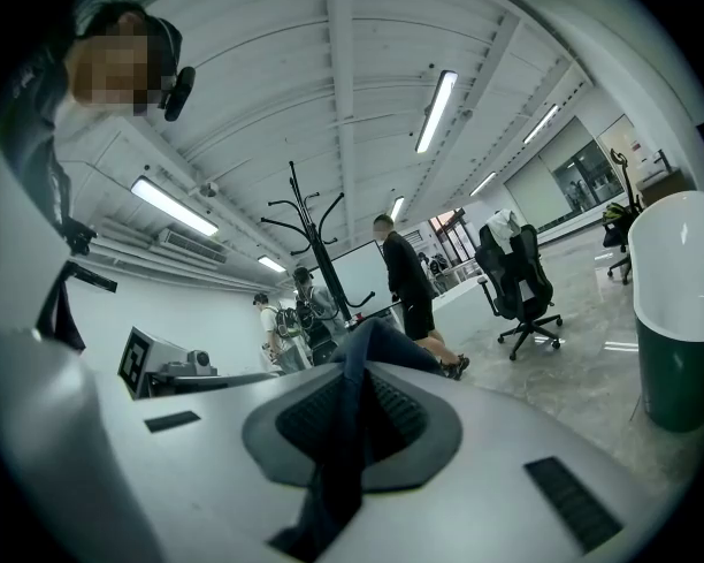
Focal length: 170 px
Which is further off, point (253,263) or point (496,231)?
Comparing point (496,231) and point (253,263), the more distant object is point (253,263).
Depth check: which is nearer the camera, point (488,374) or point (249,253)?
Of point (488,374) and point (249,253), nearest the camera position is point (488,374).
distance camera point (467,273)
The photo places point (467,273) at a depth of 15ft.
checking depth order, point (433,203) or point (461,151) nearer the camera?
Measured from the camera, the closer of point (433,203) and point (461,151) is point (461,151).
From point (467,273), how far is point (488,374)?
Taking depth into account, point (467,273) and point (488,374) are 14ft apart.
